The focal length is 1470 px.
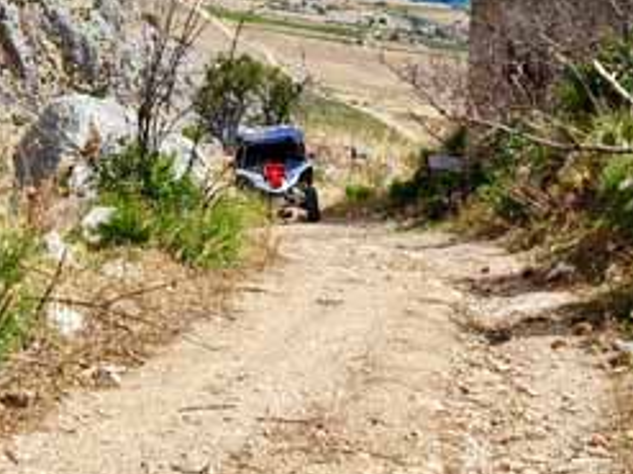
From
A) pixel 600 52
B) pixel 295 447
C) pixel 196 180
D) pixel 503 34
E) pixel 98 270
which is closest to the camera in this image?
pixel 295 447

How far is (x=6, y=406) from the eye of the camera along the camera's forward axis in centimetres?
658

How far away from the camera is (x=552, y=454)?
664 cm

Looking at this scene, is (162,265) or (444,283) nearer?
(162,265)

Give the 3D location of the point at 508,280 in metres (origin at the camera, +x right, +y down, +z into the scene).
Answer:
(1.56, 0.34, 12.09)

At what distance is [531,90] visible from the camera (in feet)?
64.2

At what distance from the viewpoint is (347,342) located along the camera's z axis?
8615 millimetres

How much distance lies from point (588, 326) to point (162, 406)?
3.47 m

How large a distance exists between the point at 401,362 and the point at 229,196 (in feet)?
13.7

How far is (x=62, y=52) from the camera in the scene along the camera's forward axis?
61.5 m

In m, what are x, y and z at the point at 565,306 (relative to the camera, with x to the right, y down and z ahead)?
(1.70, 0.46, 10.20)

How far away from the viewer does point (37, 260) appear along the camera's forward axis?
8422mm

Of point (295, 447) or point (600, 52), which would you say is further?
point (600, 52)

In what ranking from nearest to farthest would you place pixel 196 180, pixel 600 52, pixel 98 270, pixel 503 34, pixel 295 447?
1. pixel 295 447
2. pixel 98 270
3. pixel 196 180
4. pixel 600 52
5. pixel 503 34

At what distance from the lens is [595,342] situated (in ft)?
29.4

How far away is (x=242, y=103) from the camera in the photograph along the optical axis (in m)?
49.2

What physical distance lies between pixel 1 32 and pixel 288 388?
52.4m

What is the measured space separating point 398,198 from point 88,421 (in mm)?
16478

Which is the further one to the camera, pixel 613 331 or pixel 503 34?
pixel 503 34

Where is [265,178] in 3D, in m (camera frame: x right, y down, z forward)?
(-0.76, -0.88, 21.63)

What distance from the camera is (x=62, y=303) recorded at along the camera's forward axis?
8042mm

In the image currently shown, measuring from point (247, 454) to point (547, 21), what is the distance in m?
15.2

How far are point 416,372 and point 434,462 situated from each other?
1.60 m
